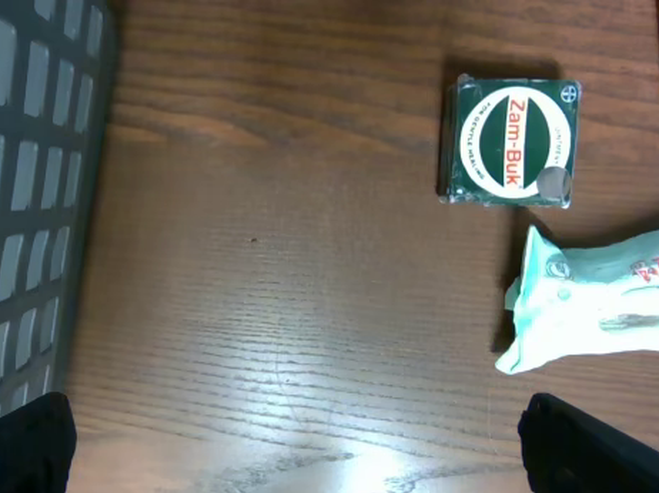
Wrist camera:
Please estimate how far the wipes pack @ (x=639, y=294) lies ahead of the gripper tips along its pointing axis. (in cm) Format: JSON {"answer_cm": 12.3}
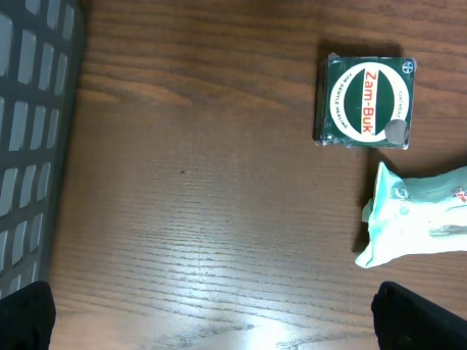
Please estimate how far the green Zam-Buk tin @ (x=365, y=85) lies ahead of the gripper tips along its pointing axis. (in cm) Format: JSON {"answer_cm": 16.7}
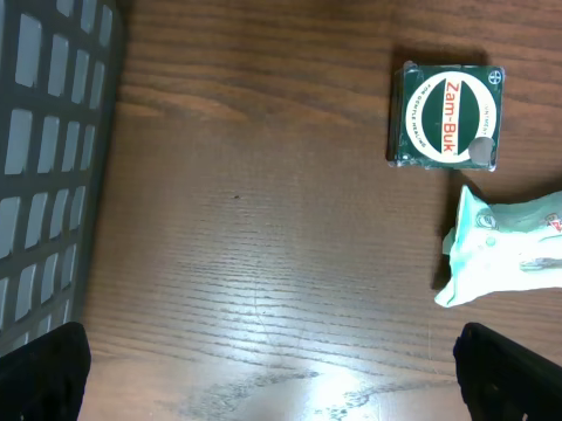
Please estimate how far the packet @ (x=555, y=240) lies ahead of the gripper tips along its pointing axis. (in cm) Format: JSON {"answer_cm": 12.4}
